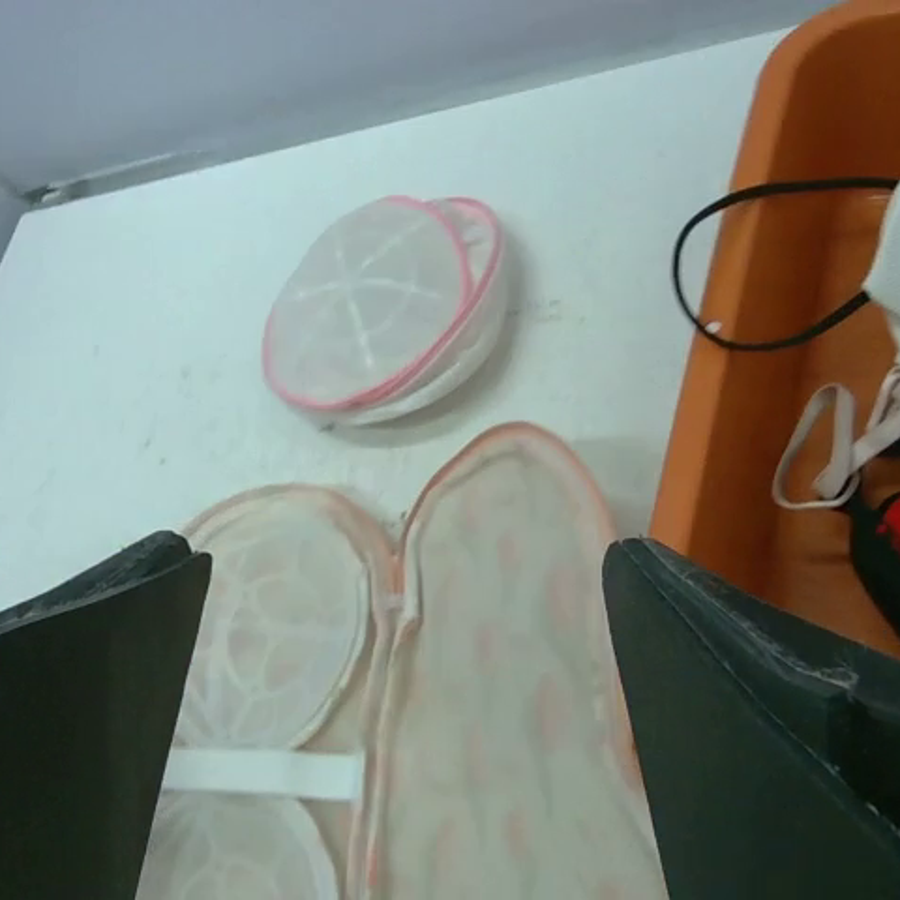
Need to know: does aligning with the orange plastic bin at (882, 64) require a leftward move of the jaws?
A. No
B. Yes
A
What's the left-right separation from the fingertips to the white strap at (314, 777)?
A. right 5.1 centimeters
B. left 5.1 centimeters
B
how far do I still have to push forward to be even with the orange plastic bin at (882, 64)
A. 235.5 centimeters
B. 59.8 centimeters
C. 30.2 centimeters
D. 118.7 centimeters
C
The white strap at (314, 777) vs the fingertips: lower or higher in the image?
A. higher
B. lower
B
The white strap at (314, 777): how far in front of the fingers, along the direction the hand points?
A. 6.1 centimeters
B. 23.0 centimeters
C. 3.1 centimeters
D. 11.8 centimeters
A
